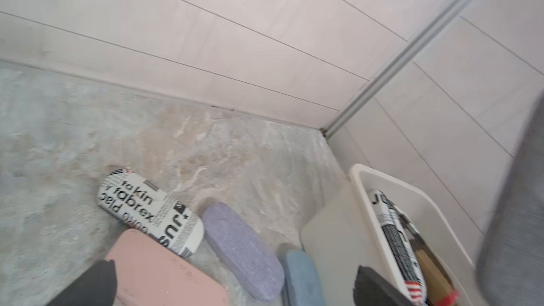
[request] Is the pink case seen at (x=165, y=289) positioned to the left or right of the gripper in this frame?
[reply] My answer: left.
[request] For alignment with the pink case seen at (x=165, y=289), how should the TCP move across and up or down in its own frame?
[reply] The gripper should go 8.7 cm to the left and 22.7 cm down.
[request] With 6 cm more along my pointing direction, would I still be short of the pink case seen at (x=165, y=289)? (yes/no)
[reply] Yes
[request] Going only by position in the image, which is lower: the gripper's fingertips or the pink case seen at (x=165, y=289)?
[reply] In the image, the pink case seen at (x=165, y=289) appears lower than the gripper's fingertips.
